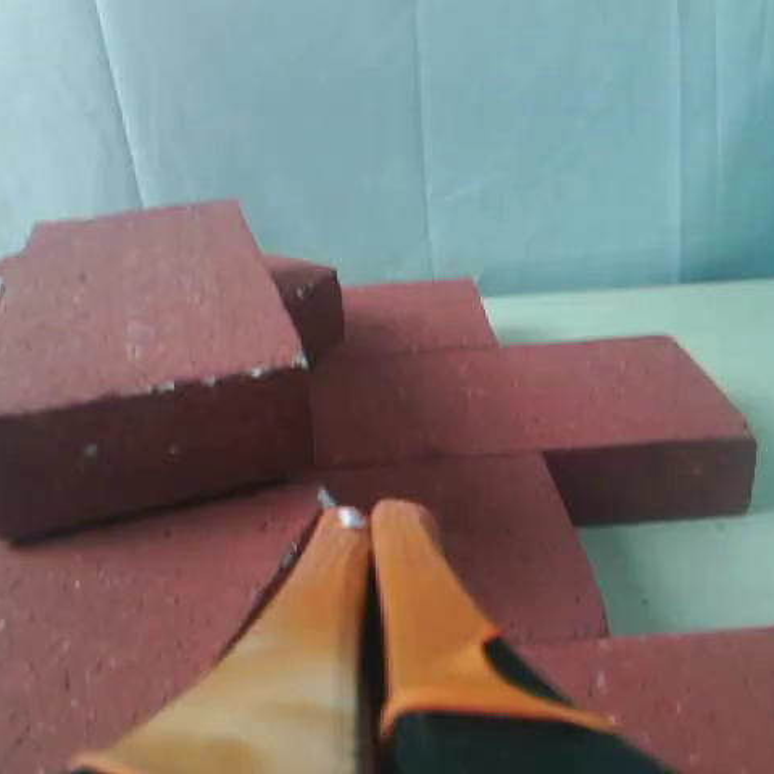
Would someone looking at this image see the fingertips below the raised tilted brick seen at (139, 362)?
Yes

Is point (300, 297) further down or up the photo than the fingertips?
Up

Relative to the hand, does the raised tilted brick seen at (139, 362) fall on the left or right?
Left

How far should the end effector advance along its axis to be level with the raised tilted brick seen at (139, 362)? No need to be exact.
About 18 centimetres

